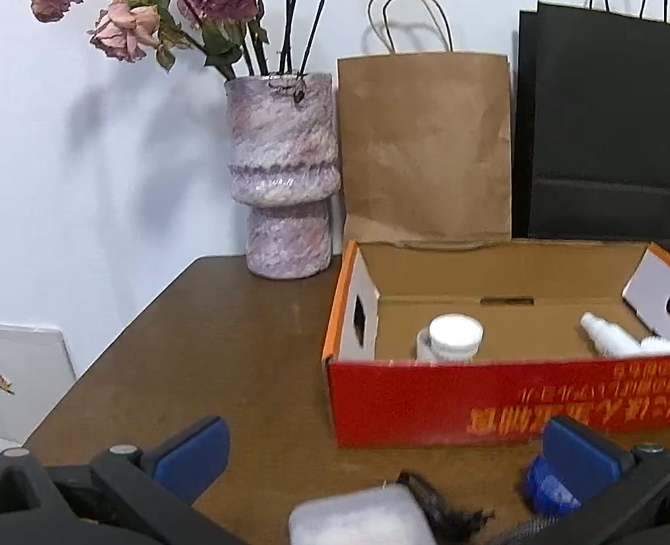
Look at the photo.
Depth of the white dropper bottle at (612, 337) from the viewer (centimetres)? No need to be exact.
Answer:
37 cm or so.
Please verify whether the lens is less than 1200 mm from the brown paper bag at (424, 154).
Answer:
Yep.
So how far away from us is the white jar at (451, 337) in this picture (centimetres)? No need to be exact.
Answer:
The depth is 36 cm.
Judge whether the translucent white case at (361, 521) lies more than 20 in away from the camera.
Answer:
Nope.
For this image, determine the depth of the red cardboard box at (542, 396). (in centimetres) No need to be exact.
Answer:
Looks like 28 cm.
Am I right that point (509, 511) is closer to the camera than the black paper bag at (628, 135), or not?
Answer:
Yep.
